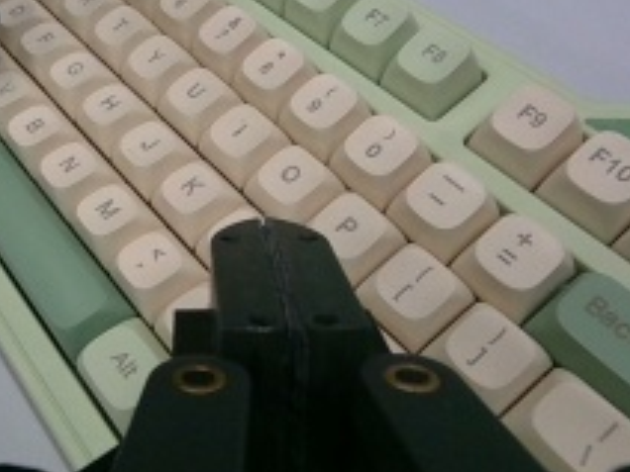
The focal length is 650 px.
Of point x=254, y=143 and point x=399, y=319, the one sitting further away is point x=254, y=143.
The straight-line distance between the keyboard at x=352, y=158 and point x=1, y=425 is 0.108 m.
In camera coordinates, the keyboard at x=352, y=158 has a depth of 0.151 m.
The distance from the camera to point x=150, y=316 is 0.138 m.
